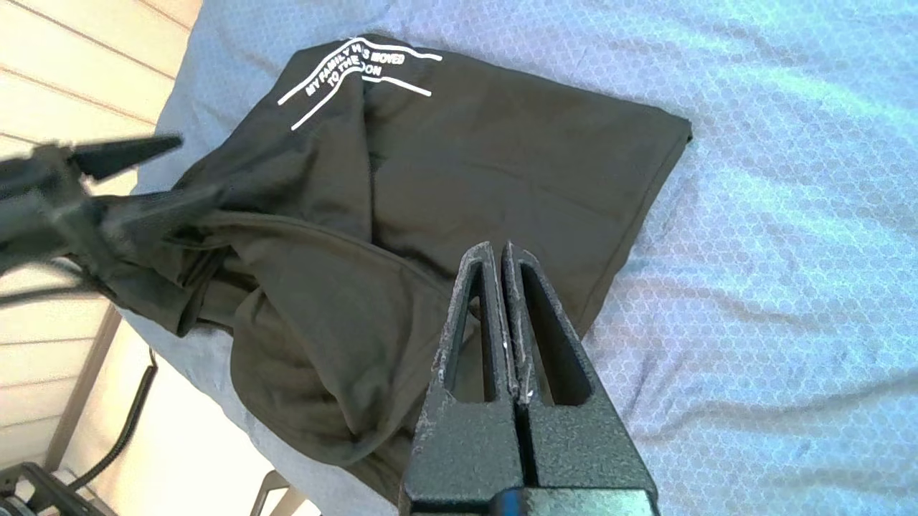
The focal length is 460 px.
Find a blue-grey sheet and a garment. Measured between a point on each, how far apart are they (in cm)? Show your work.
Blue-grey sheet: at (750, 341), depth ~ 26.3 cm
Garment: at (412, 153), depth ~ 34.4 cm
Gap in the image plane ~ 23.9 cm
Depth gap = 34.4 - 26.3 = 8.1 cm
Total distance = sqrt(gap in the image plane**2 + depth gap**2) = sqrt(23.9**2 + 8.1**2) = 25.2 cm
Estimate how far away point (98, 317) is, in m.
1.303
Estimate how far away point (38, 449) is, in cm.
130.7
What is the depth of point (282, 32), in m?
0.420
